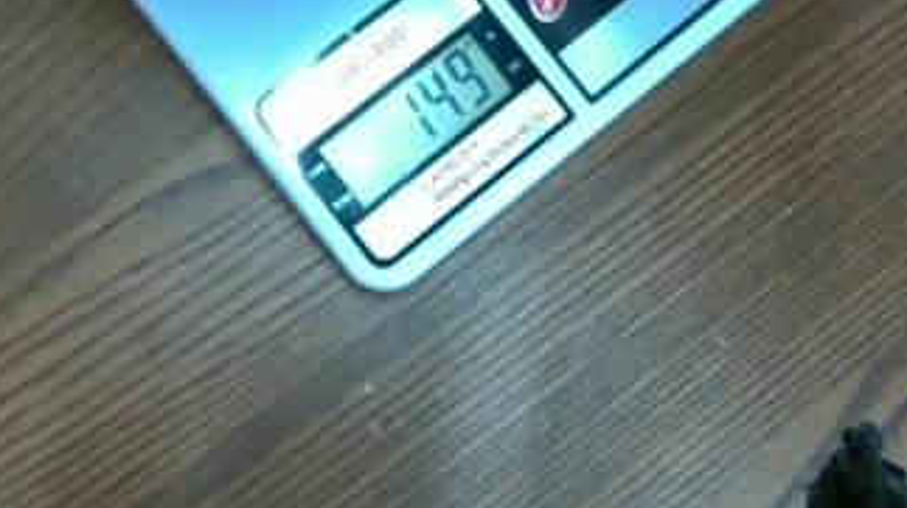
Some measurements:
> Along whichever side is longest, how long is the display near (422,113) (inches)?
2.0 inches
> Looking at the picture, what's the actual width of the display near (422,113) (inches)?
0.8 inches
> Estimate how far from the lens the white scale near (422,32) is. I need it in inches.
9.7 inches
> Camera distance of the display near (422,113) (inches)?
9.6 inches
